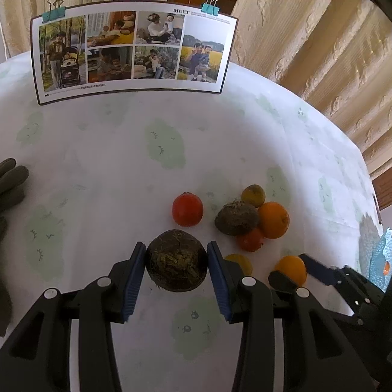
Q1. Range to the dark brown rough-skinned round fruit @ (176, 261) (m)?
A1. roughly 0.103 m

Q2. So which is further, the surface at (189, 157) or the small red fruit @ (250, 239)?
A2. the surface at (189, 157)

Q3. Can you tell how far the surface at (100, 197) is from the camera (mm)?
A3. roughly 158 mm

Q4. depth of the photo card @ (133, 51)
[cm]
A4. roughly 18.2 cm

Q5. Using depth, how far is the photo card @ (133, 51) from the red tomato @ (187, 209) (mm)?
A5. roughly 221 mm

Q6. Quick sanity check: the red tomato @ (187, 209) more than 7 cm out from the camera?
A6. yes

